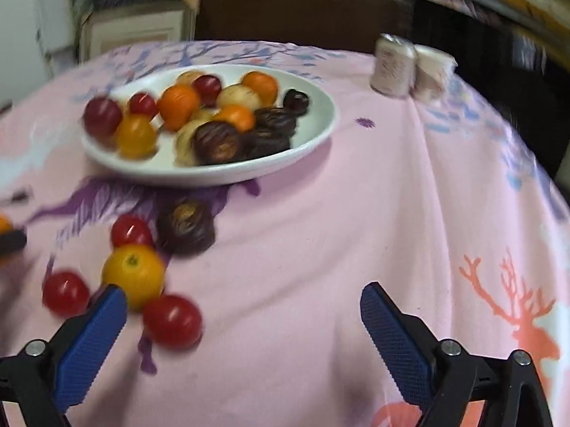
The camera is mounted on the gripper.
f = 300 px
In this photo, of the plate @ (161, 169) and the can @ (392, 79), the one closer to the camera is the plate.
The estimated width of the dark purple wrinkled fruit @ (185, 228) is 0.037 meters.
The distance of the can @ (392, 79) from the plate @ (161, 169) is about 0.376 meters.
